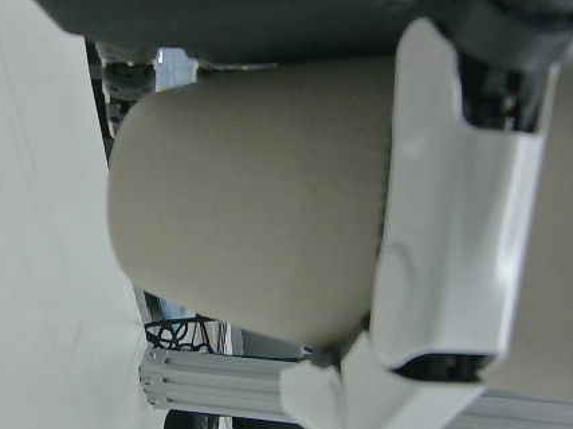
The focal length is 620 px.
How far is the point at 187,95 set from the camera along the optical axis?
121 millimetres

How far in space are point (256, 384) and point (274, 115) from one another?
58.9 centimetres

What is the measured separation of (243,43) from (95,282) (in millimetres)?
477

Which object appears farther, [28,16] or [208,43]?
[28,16]

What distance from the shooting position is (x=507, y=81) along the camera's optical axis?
0.074 m

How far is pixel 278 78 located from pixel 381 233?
0.114 ft

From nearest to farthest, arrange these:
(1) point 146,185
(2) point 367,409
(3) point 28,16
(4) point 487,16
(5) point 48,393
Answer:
(4) point 487,16 < (2) point 367,409 < (1) point 146,185 < (3) point 28,16 < (5) point 48,393

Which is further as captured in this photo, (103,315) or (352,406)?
(103,315)

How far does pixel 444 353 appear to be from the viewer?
0.273ft

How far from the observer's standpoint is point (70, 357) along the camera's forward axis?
490 millimetres

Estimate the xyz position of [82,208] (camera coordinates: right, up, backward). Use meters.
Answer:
(-0.169, 0.005, -0.503)

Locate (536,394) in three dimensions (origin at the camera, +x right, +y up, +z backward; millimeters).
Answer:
(40, -29, -103)

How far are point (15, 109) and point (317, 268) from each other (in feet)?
1.145

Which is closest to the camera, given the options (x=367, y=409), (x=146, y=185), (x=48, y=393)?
(x=367, y=409)

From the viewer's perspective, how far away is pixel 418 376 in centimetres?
8.6

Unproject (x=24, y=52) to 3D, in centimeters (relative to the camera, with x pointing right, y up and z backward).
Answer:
(-17.4, 10.8, -40.2)

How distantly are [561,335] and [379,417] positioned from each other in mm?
31

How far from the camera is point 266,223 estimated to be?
4.22 inches

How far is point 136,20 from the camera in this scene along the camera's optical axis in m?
0.088

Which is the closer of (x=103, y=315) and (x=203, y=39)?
(x=203, y=39)

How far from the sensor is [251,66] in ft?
0.384

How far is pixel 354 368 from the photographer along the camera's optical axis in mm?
94

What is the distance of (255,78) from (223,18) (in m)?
0.027
